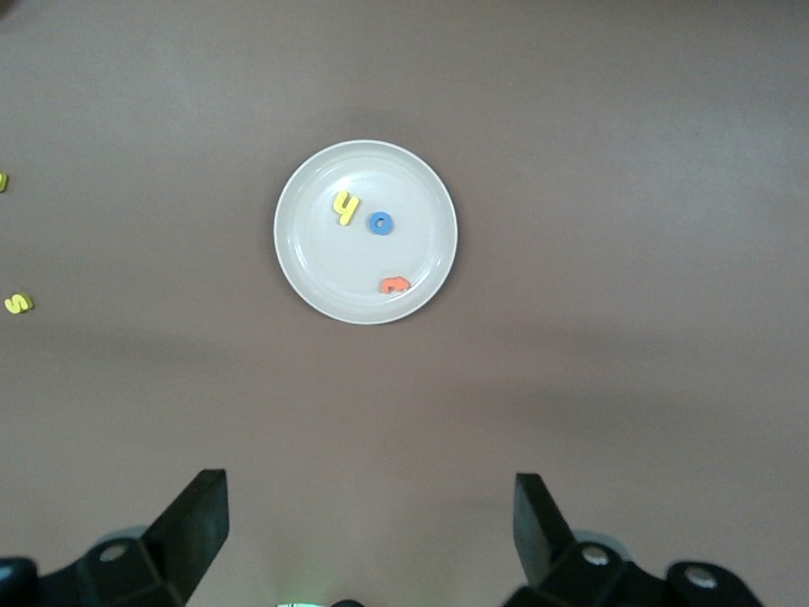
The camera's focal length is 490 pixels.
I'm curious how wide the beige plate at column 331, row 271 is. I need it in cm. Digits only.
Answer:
20.0
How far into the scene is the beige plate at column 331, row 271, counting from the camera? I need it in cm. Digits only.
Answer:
55.7
